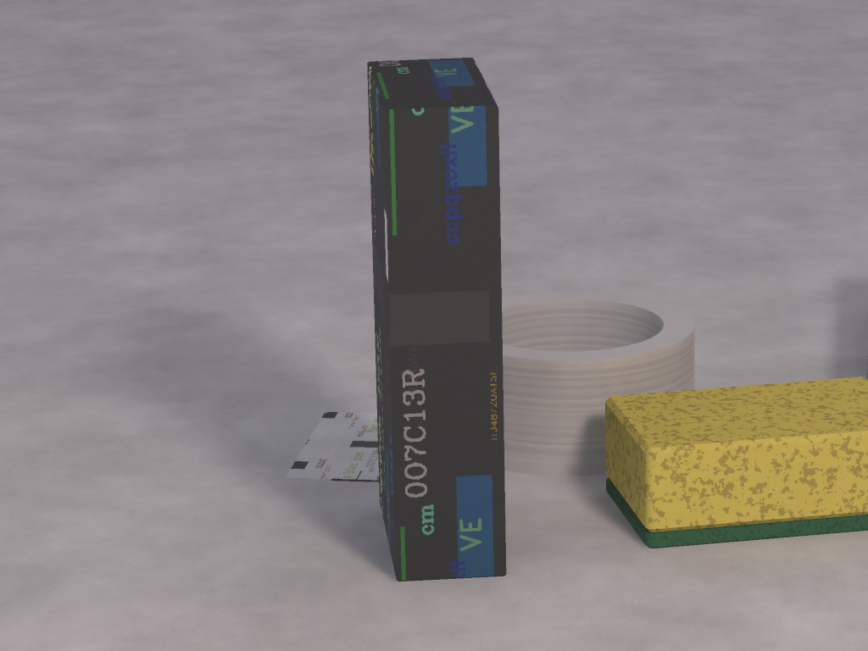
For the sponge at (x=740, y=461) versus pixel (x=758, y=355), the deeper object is pixel (x=758, y=355).
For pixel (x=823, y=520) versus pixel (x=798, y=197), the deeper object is pixel (x=798, y=197).
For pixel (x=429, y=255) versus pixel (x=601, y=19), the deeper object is pixel (x=601, y=19).
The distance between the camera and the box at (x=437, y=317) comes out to 112.2 centimeters.
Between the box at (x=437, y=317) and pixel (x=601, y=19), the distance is 109.0 centimeters.
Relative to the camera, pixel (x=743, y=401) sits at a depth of 121.8 centimeters.
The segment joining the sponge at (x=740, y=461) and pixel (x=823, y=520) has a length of 4.2 centimeters.
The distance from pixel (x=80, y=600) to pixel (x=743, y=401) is 26.8 centimeters.
